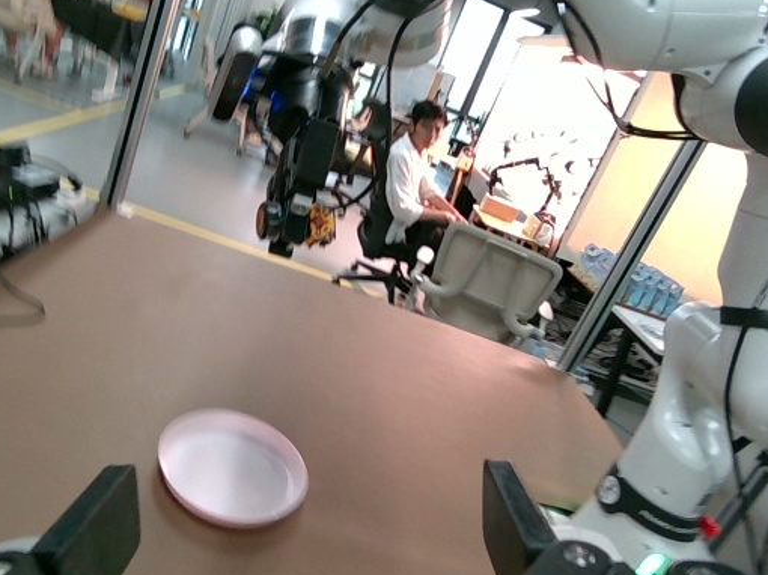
Does the pink plate measure wider than 0.42 m across? Write 1 for yes and 0 for no.
Answer:
0
How far back from the lens is the pink plate? Tell me briefly.
Answer:
0.724 m.
